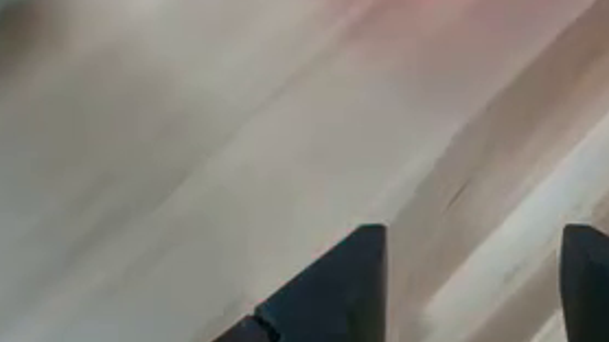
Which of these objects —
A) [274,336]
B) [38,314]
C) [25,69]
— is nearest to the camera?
[274,336]

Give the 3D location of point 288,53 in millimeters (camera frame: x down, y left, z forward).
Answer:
(-54, 6, 330)

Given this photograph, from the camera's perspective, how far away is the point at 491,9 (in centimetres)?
33.9

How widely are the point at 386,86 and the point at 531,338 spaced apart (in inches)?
5.14

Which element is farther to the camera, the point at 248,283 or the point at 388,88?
the point at 388,88

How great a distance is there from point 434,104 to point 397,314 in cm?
9.7

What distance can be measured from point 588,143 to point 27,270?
0.250 metres

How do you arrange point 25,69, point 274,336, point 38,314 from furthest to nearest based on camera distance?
point 25,69
point 38,314
point 274,336

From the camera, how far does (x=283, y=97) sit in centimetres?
32.5

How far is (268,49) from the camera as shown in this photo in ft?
1.085

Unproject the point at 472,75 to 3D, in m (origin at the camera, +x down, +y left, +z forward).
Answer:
(-0.045, -0.080, 0.330)

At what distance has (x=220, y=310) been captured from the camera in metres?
0.304

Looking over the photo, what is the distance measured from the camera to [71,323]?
0.302m

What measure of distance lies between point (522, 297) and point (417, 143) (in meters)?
0.083

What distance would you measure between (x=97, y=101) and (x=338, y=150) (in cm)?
10.6

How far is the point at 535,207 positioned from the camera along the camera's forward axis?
31.6 cm

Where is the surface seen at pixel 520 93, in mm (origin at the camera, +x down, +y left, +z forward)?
(-37, -104, 329)

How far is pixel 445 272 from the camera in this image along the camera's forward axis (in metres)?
0.309

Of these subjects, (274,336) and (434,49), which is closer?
(274,336)

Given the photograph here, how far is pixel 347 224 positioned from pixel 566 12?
0.508ft

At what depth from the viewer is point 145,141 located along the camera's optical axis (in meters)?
0.319

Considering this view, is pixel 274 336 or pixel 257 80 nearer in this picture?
pixel 274 336

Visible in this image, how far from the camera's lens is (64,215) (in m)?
0.312
